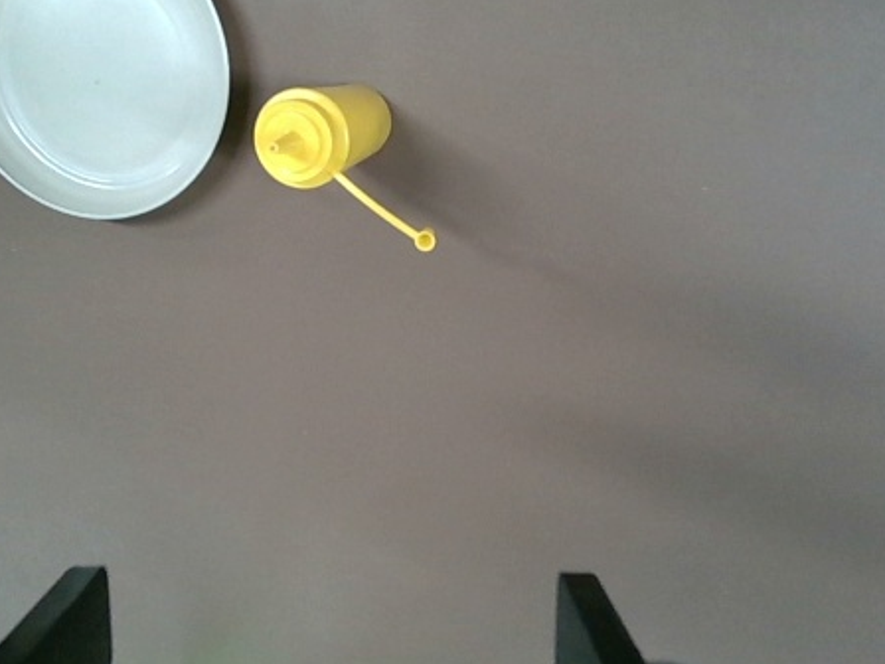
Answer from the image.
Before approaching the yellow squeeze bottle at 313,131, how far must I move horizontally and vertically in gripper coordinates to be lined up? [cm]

left by 2.4 centimeters; up by 12.1 centimeters

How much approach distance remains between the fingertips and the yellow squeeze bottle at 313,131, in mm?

roughly 215 millimeters

